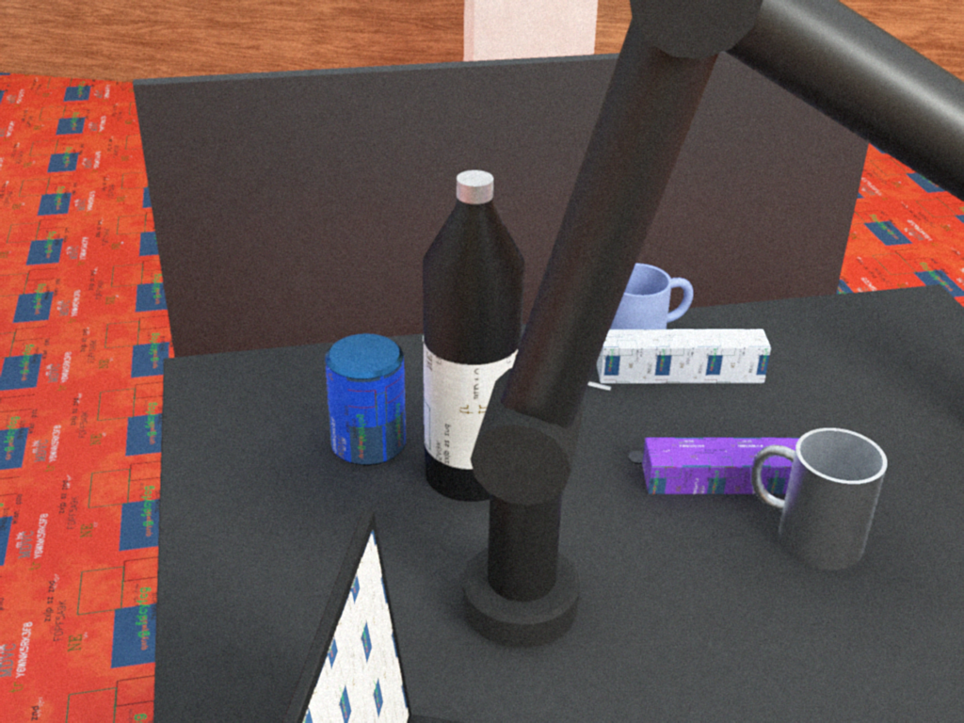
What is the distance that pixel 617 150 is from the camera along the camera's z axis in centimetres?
72.4

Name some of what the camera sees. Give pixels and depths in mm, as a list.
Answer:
- mug (823,503): 1001 mm
- can (366,398): 1097 mm

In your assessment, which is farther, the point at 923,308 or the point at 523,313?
the point at 523,313

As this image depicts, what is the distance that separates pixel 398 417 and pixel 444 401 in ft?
0.32

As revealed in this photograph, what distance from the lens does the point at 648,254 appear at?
164.4cm

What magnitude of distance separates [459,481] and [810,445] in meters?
0.32

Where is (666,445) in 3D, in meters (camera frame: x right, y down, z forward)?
(0.176, 0.081, 1.126)

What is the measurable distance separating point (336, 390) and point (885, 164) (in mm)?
2828

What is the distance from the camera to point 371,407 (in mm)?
1103

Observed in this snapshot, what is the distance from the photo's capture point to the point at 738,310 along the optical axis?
4.594 feet

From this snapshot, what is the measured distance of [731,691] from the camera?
3.029 feet

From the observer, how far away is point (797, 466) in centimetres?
101.3

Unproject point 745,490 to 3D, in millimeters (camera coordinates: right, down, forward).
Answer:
(250, 122, 1118)

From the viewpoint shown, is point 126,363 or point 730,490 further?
point 126,363

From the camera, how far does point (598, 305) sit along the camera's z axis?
78.8cm

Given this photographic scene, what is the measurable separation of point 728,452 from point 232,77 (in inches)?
28.78

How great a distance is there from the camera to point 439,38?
12.162ft

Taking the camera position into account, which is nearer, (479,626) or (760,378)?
(479,626)
